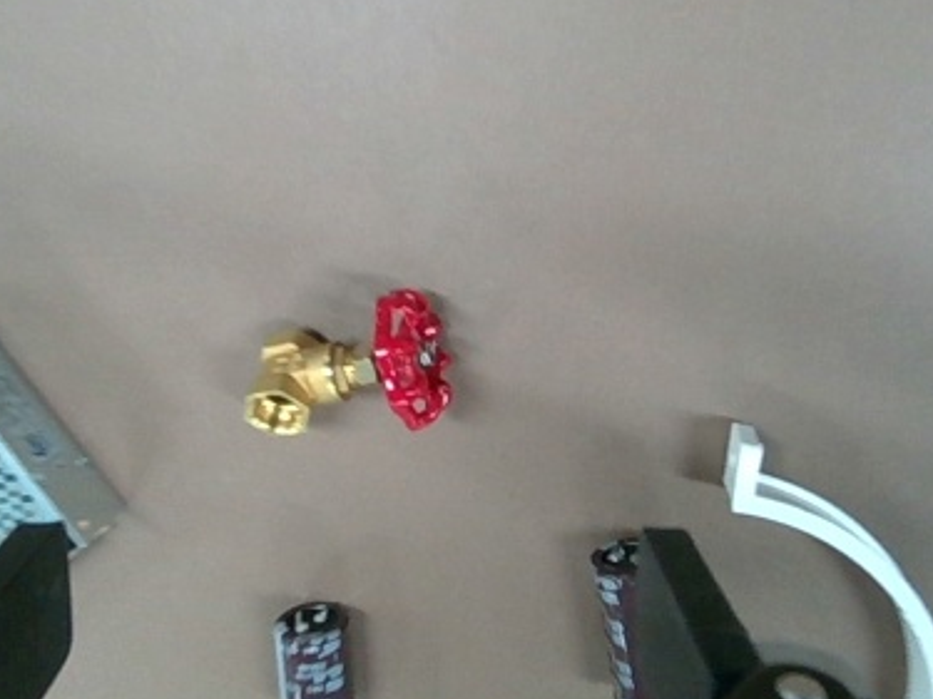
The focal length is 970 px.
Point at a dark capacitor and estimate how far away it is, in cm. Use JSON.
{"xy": [314, 672], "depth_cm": 37.7}
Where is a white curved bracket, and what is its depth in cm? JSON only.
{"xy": [852, 543], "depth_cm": 33.8}
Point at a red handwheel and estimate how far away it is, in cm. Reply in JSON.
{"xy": [411, 359], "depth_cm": 33.9}
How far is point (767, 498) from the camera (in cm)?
34.3
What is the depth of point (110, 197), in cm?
39.8
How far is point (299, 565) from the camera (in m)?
0.40
